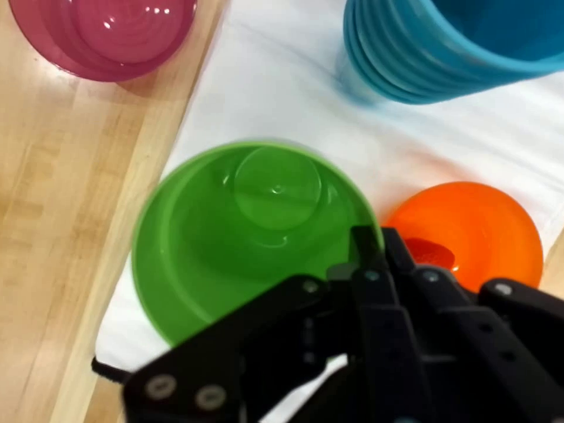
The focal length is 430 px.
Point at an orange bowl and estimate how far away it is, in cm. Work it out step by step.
Position in the image: (493, 229)
Endpoints: (407, 199), (542, 272)
Size in the image = √((542 - 407)² + (272 - 199)²) = 153 px
Actual size ≈ 11.1 cm
Depth = focal length × actual size / size in the image = 430 × 11.1 / 153 = 31.2 cm
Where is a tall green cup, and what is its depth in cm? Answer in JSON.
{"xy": [200, 235], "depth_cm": 21.4}
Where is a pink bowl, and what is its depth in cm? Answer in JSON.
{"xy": [107, 35], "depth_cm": 32.1}
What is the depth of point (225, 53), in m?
0.319
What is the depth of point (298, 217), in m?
0.247
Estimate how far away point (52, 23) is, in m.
0.306
